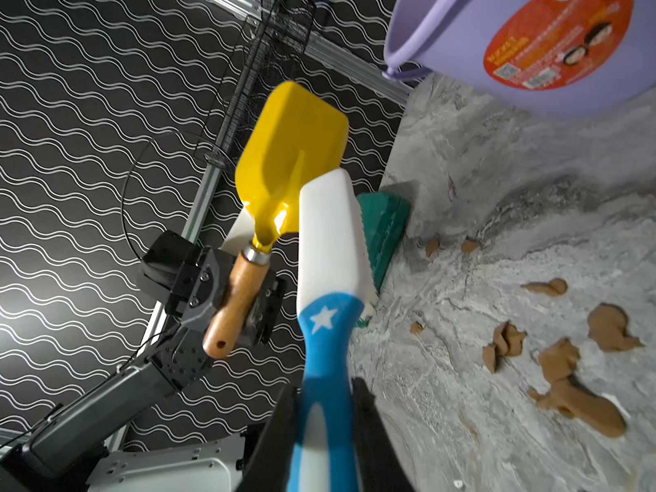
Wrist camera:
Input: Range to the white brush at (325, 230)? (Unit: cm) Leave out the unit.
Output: 14.4
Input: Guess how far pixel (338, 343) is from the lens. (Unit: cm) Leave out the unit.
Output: 10.1
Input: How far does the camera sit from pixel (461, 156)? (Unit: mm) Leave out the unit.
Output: 404
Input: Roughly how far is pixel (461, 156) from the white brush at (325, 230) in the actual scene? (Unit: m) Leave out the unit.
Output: 0.346
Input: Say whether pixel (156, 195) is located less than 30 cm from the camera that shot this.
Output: No.
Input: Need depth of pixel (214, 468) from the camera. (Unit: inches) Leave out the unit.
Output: 14.5
